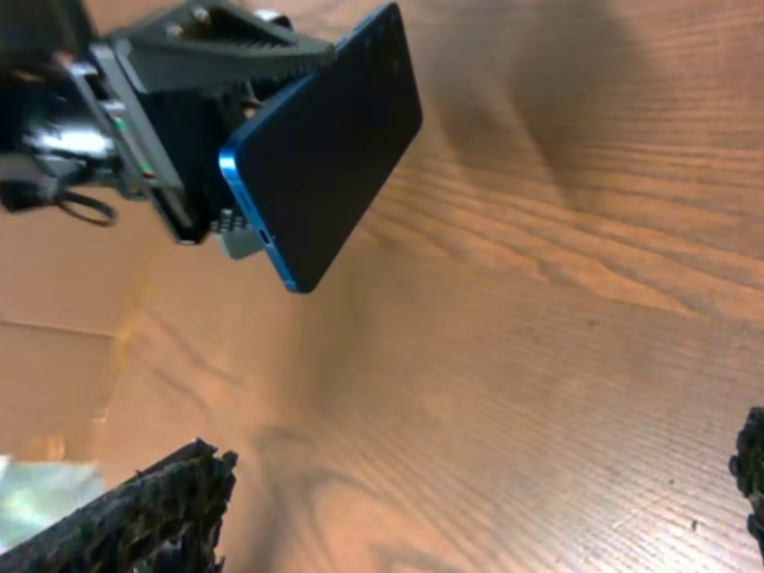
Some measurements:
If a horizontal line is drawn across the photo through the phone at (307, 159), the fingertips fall below it.
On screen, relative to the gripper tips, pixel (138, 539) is lower.
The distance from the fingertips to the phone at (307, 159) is 16.2 cm.
